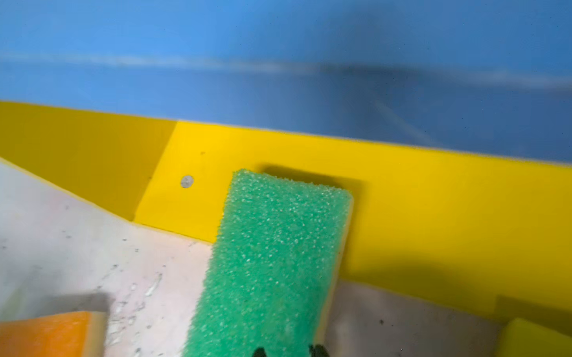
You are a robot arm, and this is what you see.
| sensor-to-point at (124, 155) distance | 180 mm. |
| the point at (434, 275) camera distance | 140 mm. |
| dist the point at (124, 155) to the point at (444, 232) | 204 mm. |
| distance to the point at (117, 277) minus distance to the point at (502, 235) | 46 mm. |
